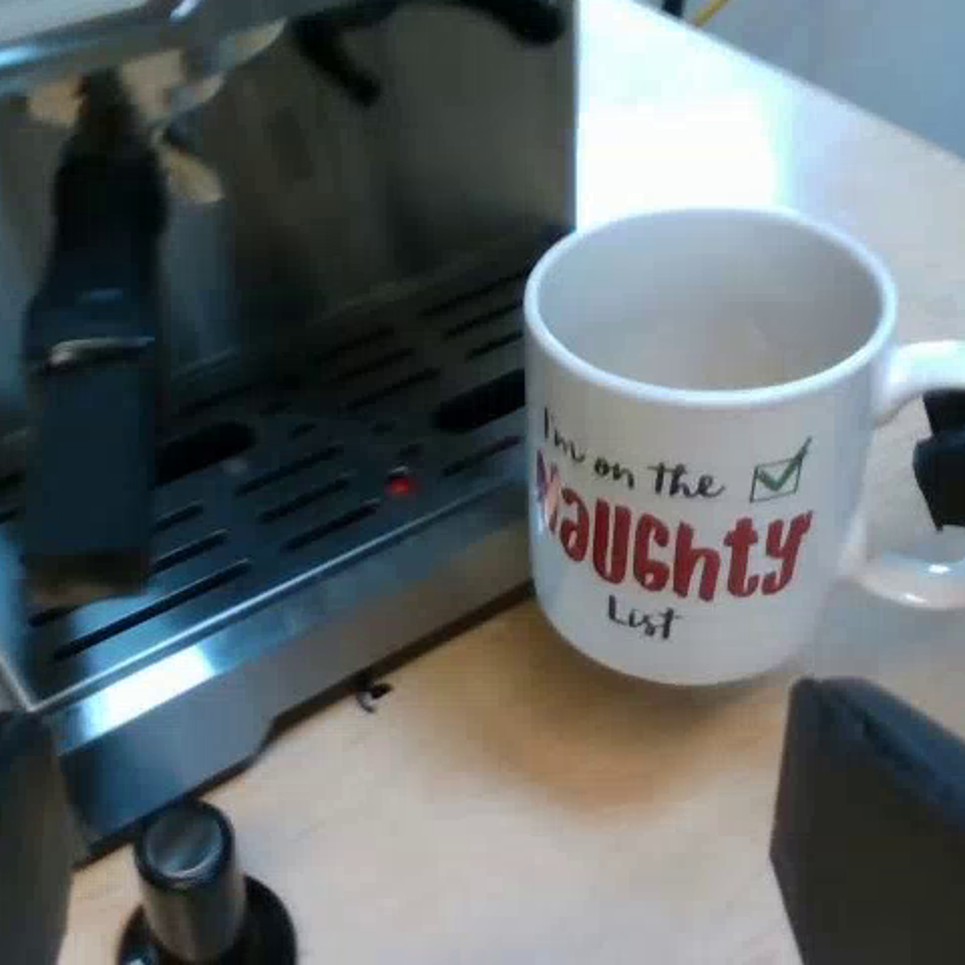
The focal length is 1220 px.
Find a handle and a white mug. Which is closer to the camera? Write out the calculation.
Handle: at (909, 580), depth ≈ 31.6 cm
White mug: at (706, 443), depth ≈ 25.6 cm
Compare the depths: 25.6 < 31.6
Closer to the camera: white mug
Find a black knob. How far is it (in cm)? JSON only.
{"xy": [187, 869], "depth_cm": 28.9}
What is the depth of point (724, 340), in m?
0.321
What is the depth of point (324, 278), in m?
0.457
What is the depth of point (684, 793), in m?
0.387
